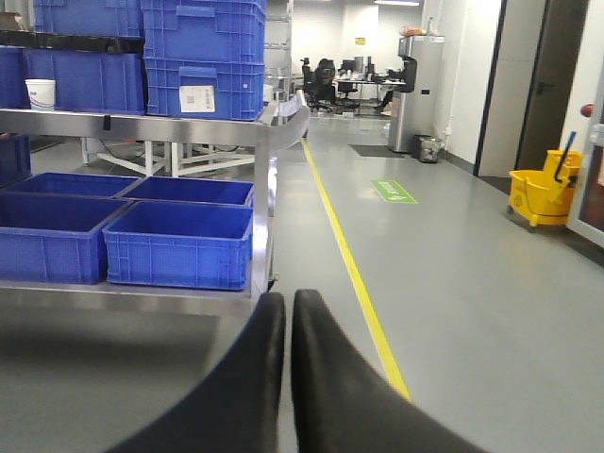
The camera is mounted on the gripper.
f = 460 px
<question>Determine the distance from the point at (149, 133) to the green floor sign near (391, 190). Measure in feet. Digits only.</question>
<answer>10.3</answer>
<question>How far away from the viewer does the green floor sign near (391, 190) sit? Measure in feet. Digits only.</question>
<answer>13.3</answer>
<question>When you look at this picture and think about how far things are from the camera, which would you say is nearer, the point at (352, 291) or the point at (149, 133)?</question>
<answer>point at (149, 133)</answer>
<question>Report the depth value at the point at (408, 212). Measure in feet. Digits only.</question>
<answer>11.3</answer>
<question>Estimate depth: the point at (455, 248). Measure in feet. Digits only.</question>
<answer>9.3</answer>
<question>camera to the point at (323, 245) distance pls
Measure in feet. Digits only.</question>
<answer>8.9</answer>
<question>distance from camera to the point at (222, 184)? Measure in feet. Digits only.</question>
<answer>5.8</answer>
